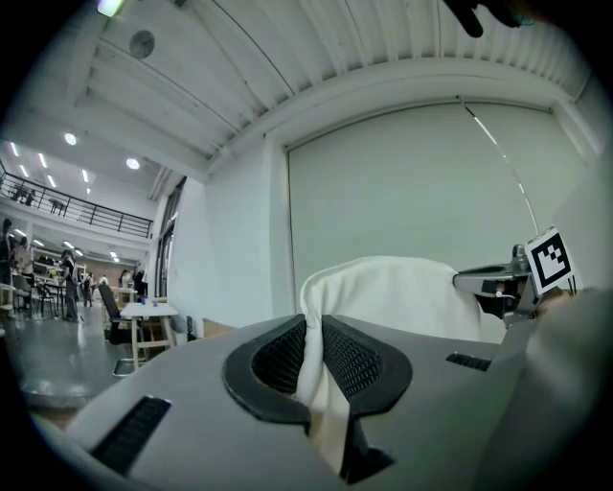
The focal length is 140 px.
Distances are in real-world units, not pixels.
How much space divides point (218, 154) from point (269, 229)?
4.556 feet

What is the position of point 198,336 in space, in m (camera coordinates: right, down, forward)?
(-1.165, 0.959, 1.148)

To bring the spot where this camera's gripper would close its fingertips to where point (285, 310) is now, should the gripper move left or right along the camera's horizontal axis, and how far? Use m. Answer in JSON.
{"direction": "left", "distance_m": 0.162}

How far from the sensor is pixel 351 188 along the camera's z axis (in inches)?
35.59

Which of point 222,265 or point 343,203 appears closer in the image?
point 343,203

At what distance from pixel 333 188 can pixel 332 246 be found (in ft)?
1.34

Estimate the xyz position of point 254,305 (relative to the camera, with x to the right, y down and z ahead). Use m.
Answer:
(-0.356, 0.388, 0.852)

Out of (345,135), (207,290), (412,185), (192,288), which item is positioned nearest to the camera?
(412,185)

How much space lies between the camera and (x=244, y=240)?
39.39 inches

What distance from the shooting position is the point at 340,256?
86.1cm

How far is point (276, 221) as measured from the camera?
963mm

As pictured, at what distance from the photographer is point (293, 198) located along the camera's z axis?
3.622 feet

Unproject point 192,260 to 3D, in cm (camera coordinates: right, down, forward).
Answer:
(-139.2, 18.7, 143.2)

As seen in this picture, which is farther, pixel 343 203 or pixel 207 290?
pixel 207 290

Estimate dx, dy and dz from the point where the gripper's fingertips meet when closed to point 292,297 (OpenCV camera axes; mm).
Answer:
(-127, 306, 831)

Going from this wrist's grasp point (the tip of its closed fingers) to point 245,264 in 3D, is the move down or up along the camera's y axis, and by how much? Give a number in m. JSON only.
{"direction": "down", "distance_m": 0.083}

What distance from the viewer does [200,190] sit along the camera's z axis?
1699 millimetres

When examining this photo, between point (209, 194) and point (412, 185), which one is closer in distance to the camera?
point (412, 185)

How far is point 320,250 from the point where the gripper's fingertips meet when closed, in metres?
0.82

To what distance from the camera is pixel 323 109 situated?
0.95 m

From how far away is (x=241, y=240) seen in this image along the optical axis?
3.344 feet

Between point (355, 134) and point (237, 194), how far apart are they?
111.7 cm

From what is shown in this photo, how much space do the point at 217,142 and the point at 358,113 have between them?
1.53 metres

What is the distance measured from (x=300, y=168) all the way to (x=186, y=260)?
1.77 m

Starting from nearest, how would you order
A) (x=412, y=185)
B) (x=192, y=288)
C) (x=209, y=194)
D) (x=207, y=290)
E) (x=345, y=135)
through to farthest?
(x=412, y=185) → (x=345, y=135) → (x=207, y=290) → (x=192, y=288) → (x=209, y=194)

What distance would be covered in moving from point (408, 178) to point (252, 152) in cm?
135.3

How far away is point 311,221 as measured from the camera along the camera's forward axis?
99.5 cm
